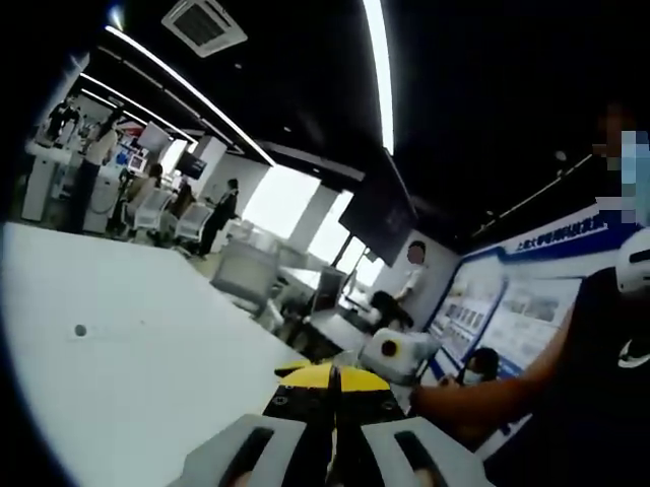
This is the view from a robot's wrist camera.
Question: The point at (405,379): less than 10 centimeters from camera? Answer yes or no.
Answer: No

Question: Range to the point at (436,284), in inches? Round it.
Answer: ~159 inches

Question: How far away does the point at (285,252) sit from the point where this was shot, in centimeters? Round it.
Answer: ~415 centimeters

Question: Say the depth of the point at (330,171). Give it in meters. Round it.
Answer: ~4.25 meters

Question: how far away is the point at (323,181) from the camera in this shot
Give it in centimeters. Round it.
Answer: ~504 centimeters

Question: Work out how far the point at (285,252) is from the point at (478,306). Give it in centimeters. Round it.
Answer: ~346 centimeters

